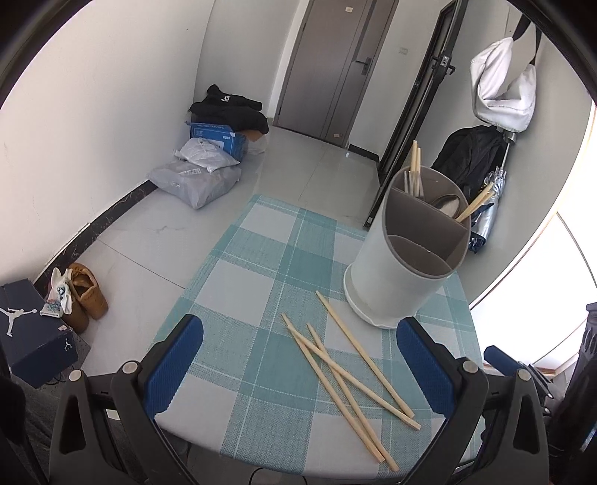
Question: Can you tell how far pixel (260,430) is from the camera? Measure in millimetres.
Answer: around 152 mm

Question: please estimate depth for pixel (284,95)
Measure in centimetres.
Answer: around 204.6 cm

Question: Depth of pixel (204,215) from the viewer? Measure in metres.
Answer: around 0.956 m

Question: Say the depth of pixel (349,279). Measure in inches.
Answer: around 11.1 in

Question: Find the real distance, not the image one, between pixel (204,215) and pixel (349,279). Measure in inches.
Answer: around 33.6 in

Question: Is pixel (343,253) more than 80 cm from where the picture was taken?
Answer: nope

